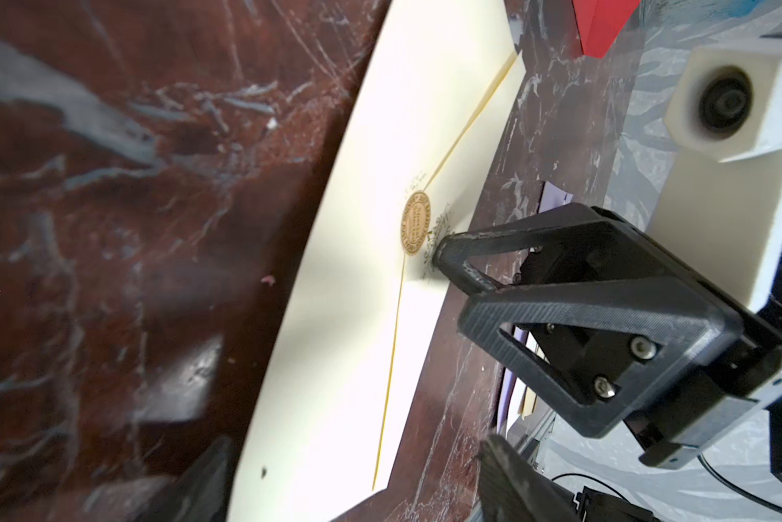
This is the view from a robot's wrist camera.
(1) If the photo were flipped upside down, which of the gold seal or the cream envelope would end up nearer the top edge?
Solution: the gold seal
(2) If the image were displayed upside down on a monitor, which of the cream envelope or the gold seal would a viewer see further down the screen?
Solution: the cream envelope
